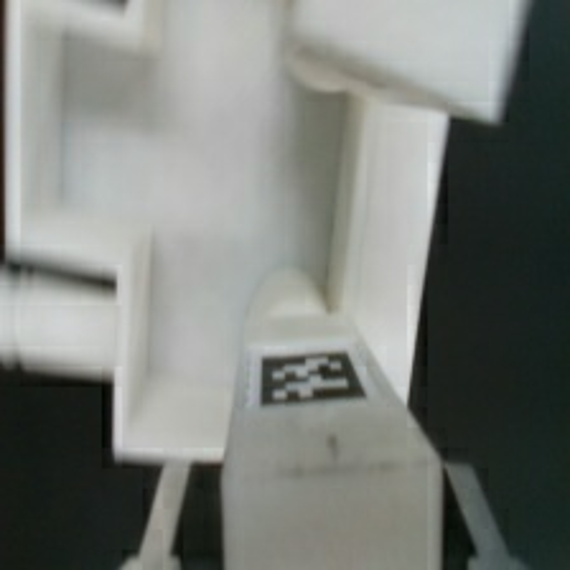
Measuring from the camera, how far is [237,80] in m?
0.136

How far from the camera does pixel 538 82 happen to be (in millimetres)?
145

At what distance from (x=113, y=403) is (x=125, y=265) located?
0.158 ft

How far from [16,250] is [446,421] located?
15.2cm

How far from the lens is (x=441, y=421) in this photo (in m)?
0.161

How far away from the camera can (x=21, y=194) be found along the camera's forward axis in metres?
0.111

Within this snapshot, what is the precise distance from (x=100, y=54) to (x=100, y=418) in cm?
7.4

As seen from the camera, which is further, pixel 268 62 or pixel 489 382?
pixel 489 382

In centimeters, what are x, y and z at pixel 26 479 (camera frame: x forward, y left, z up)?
(15.2, 9.9, -4.2)

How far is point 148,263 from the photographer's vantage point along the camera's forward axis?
138 millimetres

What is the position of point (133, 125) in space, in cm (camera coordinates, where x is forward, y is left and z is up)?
(13.5, 5.2, 2.9)

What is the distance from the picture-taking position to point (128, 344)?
0.121 meters

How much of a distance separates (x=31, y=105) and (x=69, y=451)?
0.247ft

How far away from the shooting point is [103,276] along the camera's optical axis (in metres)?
0.139

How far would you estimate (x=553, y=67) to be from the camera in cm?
14.5

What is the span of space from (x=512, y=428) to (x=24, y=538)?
19.5cm

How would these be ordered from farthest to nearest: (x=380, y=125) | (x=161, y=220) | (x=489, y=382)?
1. (x=489, y=382)
2. (x=161, y=220)
3. (x=380, y=125)

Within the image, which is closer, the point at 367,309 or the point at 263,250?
the point at 367,309

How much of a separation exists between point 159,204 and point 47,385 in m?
0.057

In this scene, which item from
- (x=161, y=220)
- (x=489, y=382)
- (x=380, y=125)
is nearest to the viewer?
(x=380, y=125)

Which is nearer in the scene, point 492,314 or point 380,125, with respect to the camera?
point 380,125

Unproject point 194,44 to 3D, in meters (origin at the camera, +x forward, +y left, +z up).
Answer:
(0.133, 0.031, 0.044)

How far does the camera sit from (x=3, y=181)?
13.7cm
